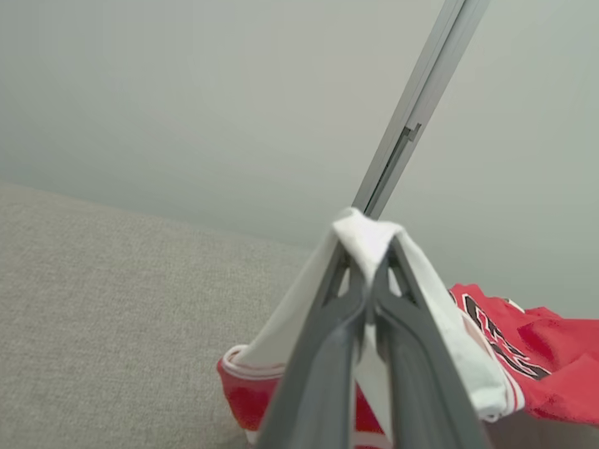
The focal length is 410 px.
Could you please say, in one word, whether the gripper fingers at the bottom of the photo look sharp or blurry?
Blurry
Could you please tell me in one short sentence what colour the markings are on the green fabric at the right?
The fabric at the right is actually red, and its markings are black and white.
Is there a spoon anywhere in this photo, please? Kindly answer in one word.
No
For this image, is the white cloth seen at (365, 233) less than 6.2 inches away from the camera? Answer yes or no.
Yes.
